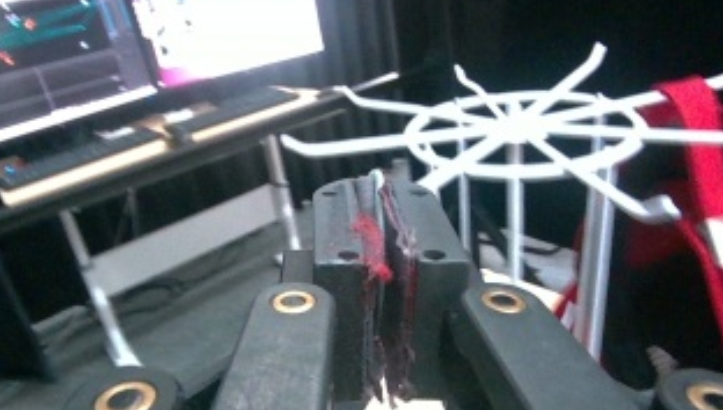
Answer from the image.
[request] So which is further, the point at (x=103, y=304) or the point at (x=652, y=82)?
[reply] the point at (x=103, y=304)
[request] Point to a desk, then give the depth in metres. (Use "unknown" if it's out of view.)
[reply] (x=200, y=142), 1.1 metres
